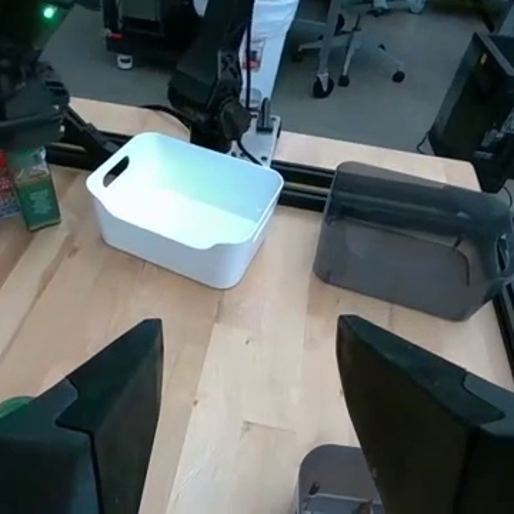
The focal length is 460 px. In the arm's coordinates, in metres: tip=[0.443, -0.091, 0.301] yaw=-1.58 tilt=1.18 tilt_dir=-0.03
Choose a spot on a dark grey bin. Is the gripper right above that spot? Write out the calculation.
Dark grey bin: at (417, 244)
Where the gripper would land: below the image
Gap right in the image ≈ 0.232 m
Gap up in the image ≈ 0.301 m
Image right, in the arm's axes = (cos(yaw), sin(yaw)) = (cos(-1.58), sin(-1.58)) = (-0.009, -1.000)
Image up, in the arm's axes = (-sin(yaw), cos(yaw)) = (1.000, -0.009)
Move = gap right × image right + gap up × image up = 0.232 × (-0.009, -1.000) + 0.301 × (1.000, -0.009) = (0.299, -0.235) m
Target = tip + move = (0.443, -0.091) + (0.299, -0.235) = (0.742, -0.326) m
Length of the move = √(0.299² + (-0.235)²) = 0.380 m
Lined up (within 0.02 m)? 0.380 ≥ 0.02, so no
